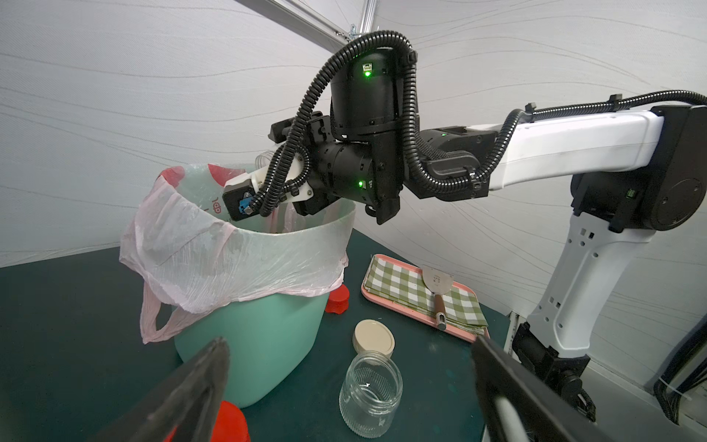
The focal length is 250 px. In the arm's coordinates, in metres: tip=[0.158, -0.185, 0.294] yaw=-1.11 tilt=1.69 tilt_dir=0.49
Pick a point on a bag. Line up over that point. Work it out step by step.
Bag: pixel (214, 248)
Spot straight below the gripper: below the picture
Error right in the picture ≈ -0.114 m
Error up in the picture ≈ 0.132 m
Picture right, in the arm's axes = (cos(yaw), sin(yaw)) = (cos(-1.11), sin(-1.11)) = (0.445, -0.896)
Picture up, in the arm's axes = (-sin(yaw), cos(yaw)) = (0.896, 0.445)
Move = error right × picture right + error up × picture up = -0.114 × (0.445, -0.896) + 0.132 × (0.896, 0.445) = (0.068, 0.161) m
Target = tip + move = (0.158, -0.185) + (0.068, 0.161) = (0.226, -0.024) m
Length of the move = √(0.068² + 0.161²) = 0.175 m
Lined up already (within 0.02 m)? 0.175 ≥ 0.02, so no
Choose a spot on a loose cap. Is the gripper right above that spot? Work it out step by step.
Loose cap: pixel (337, 300)
Spot straight below the gripper: below the picture
Error right in the picture ≈ 0.034 m
Error up in the picture ≈ 0.350 m
Picture right, in the arm's axes = (cos(yaw), sin(yaw)) = (cos(-1.11), sin(-1.11)) = (0.445, -0.896)
Picture up, in the arm's axes = (-sin(yaw), cos(yaw)) = (0.896, 0.445)
Move = error right × picture right + error up × picture up = 0.034 × (0.445, -0.896) + 0.350 × (0.896, 0.445) = (0.329, 0.125) m
Target = tip + move = (0.158, -0.185) + (0.329, 0.125) = (0.487, -0.060) m
Length of the move = √(0.329² + 0.125²) = 0.352 m
Lined up (within 0.02 m)? 0.352 ≥ 0.02, so no
